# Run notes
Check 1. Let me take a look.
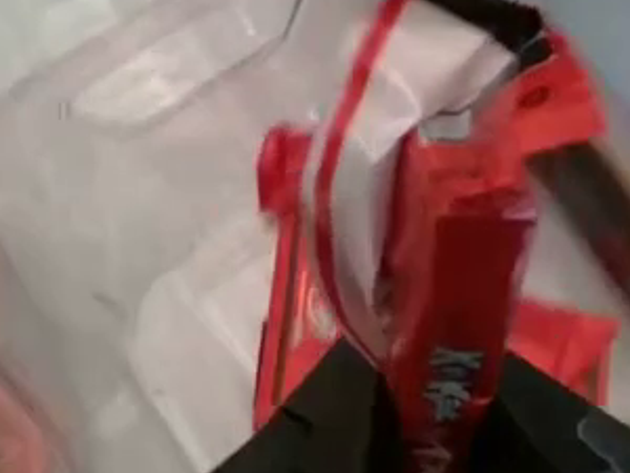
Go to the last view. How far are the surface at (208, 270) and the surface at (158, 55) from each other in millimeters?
96 mm
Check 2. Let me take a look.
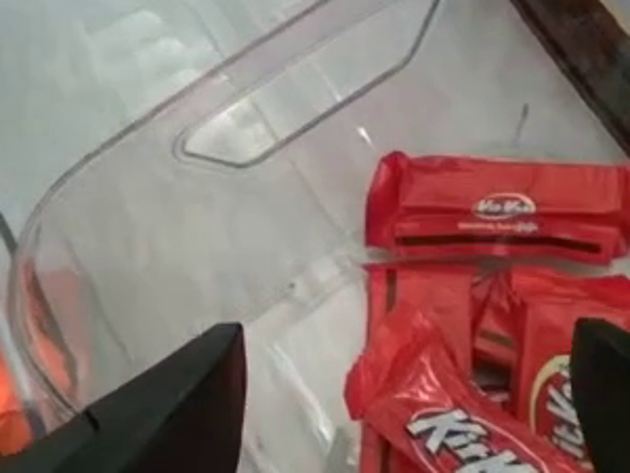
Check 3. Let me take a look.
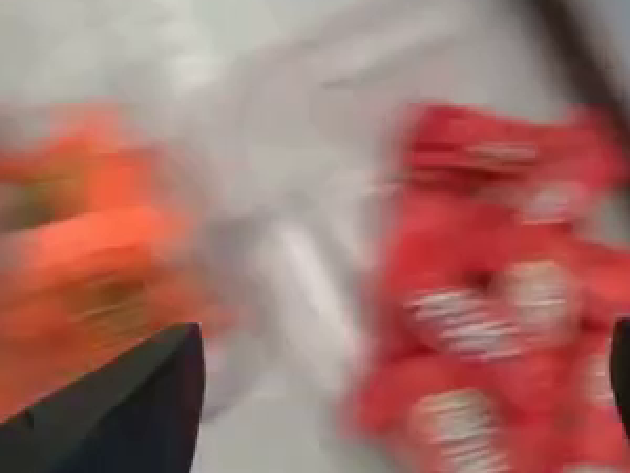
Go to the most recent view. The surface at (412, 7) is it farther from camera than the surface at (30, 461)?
Yes
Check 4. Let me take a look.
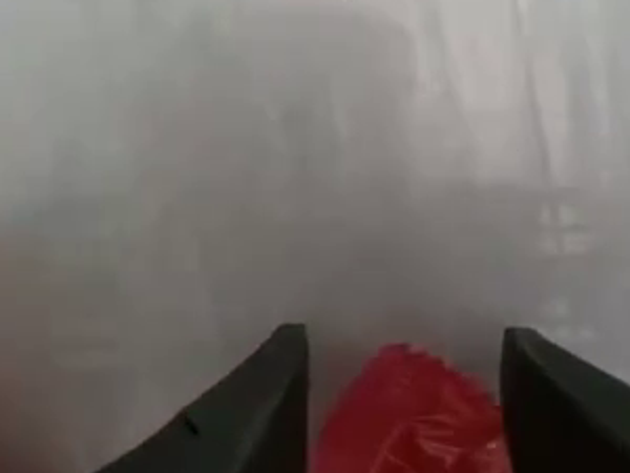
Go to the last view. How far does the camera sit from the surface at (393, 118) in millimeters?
108 mm
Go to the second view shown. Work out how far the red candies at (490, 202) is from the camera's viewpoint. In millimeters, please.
209 mm
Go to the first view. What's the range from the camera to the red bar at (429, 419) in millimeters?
78 mm
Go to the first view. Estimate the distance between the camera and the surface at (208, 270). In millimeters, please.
256 mm
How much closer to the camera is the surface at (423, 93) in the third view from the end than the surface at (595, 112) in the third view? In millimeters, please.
55 mm
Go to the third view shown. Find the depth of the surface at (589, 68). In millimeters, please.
313 mm
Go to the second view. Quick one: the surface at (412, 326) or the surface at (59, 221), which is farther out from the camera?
The surface at (59, 221)
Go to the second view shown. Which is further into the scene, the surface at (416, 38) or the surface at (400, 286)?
The surface at (416, 38)
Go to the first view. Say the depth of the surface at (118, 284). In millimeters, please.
256 mm
